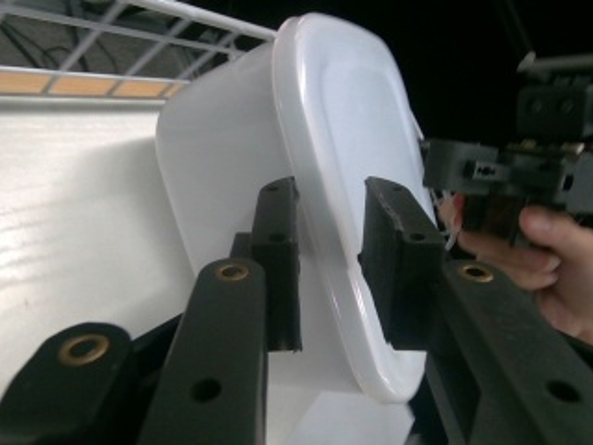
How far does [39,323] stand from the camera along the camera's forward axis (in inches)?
11.00

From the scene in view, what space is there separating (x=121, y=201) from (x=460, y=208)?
0.914 ft

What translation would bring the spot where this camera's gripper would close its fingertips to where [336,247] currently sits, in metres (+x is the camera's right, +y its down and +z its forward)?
(0.006, 0.013, 0.021)

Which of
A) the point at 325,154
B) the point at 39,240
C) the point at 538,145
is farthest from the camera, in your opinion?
the point at 39,240

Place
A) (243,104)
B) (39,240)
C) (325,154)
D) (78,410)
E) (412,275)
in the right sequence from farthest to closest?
(39,240) → (243,104) → (325,154) → (412,275) → (78,410)

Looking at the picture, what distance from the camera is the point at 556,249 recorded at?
0.231 m

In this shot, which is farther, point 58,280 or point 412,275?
point 58,280

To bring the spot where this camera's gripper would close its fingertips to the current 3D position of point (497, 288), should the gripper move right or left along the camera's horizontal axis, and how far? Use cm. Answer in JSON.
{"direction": "right", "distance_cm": 2.7}

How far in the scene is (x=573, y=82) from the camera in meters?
0.235

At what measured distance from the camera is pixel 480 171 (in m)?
0.193

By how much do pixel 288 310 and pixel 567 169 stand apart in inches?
7.21

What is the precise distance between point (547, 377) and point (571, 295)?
0.856 ft

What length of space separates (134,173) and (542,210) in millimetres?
330

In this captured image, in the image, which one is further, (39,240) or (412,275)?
(39,240)

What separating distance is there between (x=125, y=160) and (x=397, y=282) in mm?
353

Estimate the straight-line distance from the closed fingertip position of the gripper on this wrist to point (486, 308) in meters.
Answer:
0.055

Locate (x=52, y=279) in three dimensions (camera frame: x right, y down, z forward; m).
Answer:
(-0.177, 0.041, 0.294)

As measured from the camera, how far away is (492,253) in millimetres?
250

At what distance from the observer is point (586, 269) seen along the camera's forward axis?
244 millimetres

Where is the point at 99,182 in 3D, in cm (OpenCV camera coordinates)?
(-17.0, -3.4, 34.8)

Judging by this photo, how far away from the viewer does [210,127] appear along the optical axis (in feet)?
0.549

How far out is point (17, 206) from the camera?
0.965ft

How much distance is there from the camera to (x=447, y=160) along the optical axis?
0.600ft

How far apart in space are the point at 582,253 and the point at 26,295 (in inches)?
14.18

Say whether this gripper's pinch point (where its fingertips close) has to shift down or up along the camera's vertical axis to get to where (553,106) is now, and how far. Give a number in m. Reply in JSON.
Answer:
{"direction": "up", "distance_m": 0.066}

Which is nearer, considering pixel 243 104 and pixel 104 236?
pixel 243 104

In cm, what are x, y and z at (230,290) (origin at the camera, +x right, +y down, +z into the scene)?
(-1.1, 1.1, 6.8)
